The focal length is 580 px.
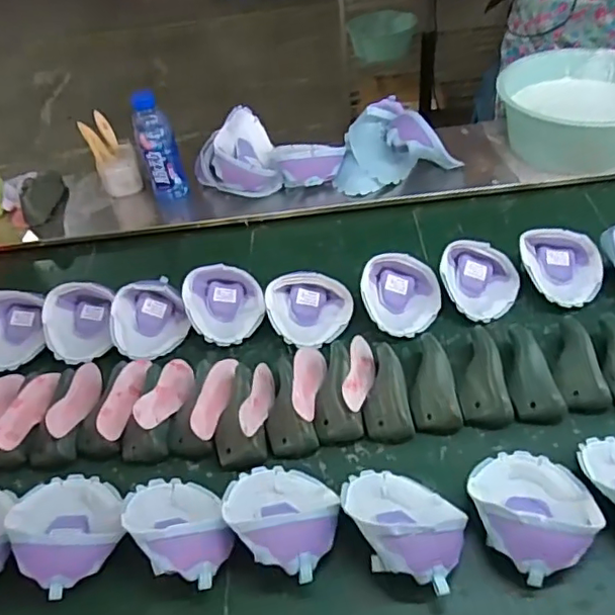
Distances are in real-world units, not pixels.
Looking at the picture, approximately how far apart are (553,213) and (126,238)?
0.818 meters

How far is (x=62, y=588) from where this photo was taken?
0.621m

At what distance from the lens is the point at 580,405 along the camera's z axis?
73.5 cm

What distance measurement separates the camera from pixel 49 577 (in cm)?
61.8

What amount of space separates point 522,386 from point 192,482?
0.437 m

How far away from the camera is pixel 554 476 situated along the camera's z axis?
0.654 meters

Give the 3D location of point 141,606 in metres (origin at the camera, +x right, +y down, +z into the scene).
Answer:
(-0.177, 0.319, 0.620)

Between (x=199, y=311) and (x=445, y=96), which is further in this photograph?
(x=445, y=96)

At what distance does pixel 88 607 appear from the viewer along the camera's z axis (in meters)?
0.625

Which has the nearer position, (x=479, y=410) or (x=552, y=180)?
(x=479, y=410)

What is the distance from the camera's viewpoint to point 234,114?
1.107 meters

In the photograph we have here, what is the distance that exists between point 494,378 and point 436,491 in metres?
0.165

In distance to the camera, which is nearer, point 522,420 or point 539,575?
point 539,575

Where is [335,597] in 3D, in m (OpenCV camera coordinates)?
(0.029, 0.298, 0.598)

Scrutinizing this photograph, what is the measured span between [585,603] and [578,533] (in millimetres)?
70

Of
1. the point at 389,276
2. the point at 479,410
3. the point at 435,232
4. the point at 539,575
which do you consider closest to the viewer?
the point at 539,575

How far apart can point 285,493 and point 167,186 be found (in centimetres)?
70.5

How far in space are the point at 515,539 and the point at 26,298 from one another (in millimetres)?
804

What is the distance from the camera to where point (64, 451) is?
2.461ft

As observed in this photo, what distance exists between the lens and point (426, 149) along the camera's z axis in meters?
1.034

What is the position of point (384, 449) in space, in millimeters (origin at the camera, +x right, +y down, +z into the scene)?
(97, 179, 732)

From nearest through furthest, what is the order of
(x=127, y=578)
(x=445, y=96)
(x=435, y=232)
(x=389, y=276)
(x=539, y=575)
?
(x=539, y=575), (x=127, y=578), (x=389, y=276), (x=435, y=232), (x=445, y=96)

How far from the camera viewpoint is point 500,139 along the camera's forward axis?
1.223 meters
